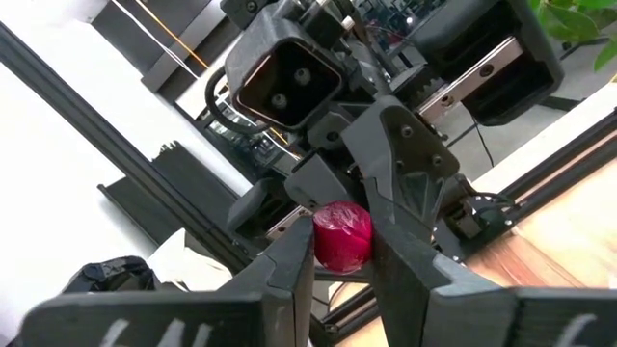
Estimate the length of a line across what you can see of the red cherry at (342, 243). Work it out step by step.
Physical size ~ 2.3 cm
Opposite edges: (342, 201), (342, 273)
Size in pixels = 273 - 201 = 72 px
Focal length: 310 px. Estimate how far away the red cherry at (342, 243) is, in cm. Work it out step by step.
Depth = focal length * physical size / size in pixels = 310 * 2.3 / 72 = 9.9 cm
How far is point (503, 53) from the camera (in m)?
0.136
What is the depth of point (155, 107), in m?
3.443
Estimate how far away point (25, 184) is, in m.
2.518
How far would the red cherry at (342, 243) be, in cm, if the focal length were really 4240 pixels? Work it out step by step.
Depth = focal length * physical size / size in pixels = 4240 * 2.3 / 72 = 135.4 cm
